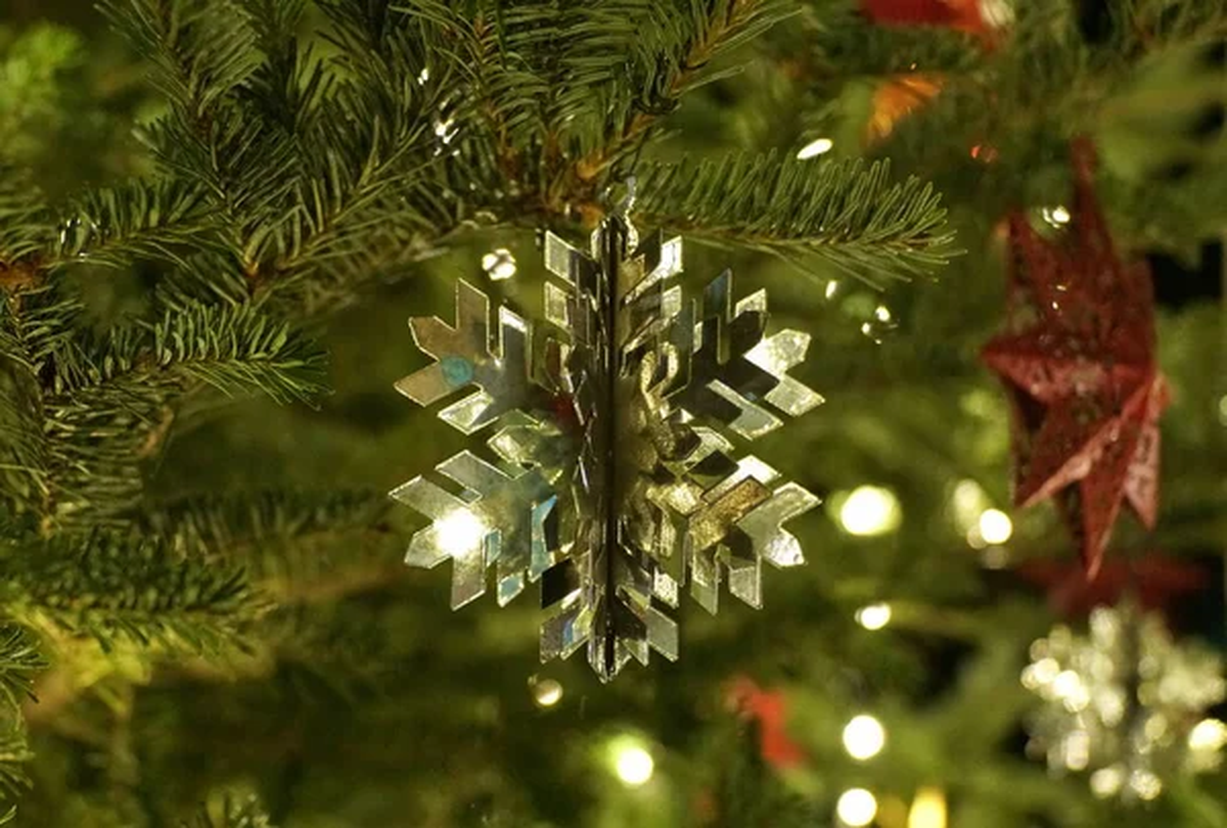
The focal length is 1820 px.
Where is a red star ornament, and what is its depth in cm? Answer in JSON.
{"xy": [1080, 373], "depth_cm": 49.2}
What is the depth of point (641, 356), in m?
0.409
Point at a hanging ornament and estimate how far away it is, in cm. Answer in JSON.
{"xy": [610, 446], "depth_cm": 41.2}
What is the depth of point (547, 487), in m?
0.410
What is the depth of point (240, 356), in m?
0.377
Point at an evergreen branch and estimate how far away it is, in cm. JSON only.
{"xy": [802, 211], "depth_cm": 40.6}
